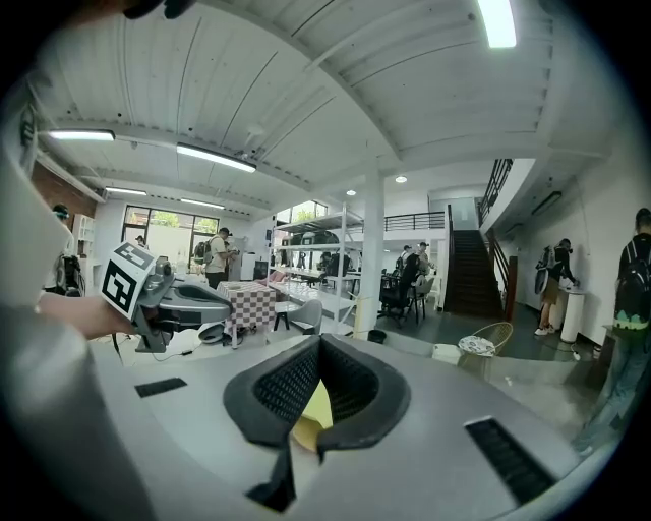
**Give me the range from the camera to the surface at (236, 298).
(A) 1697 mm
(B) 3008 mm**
(A)

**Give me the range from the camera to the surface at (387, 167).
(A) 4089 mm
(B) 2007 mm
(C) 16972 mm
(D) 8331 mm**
(B)

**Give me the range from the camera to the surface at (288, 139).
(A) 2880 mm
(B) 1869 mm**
(B)

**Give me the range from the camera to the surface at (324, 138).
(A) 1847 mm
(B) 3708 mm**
(A)

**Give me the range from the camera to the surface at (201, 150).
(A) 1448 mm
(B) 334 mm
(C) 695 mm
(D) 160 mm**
(A)

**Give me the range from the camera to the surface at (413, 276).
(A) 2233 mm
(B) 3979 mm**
(A)

